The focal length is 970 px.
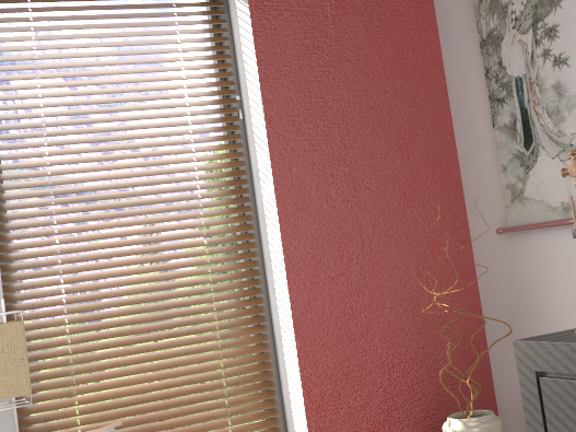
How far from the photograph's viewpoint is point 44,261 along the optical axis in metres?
3.40

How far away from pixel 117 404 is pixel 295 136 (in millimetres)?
1157

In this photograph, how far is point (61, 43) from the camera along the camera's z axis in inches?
140

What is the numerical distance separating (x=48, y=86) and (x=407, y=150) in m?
1.38

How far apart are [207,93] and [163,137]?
0.77 feet

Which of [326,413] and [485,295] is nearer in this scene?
[326,413]

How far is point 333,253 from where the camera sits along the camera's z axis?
3.62 meters

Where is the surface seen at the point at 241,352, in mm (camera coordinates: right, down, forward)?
(-175, 506, 3631)

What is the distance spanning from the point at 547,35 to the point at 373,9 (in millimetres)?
792

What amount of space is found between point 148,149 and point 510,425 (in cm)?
173

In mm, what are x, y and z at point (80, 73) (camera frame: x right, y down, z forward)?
(-756, -517, 3505)

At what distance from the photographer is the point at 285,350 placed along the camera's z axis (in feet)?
11.9

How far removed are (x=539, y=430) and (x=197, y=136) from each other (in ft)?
5.68

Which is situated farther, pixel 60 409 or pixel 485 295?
pixel 485 295

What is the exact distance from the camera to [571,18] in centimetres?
311

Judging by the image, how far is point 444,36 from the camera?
3.84 meters

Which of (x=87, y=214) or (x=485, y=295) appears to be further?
(x=485, y=295)

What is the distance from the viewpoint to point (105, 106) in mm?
3590

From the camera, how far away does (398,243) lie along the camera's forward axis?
3.72 meters

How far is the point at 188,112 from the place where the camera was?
3.65m

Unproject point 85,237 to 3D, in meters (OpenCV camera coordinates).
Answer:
(-0.72, 0.08, 3.46)
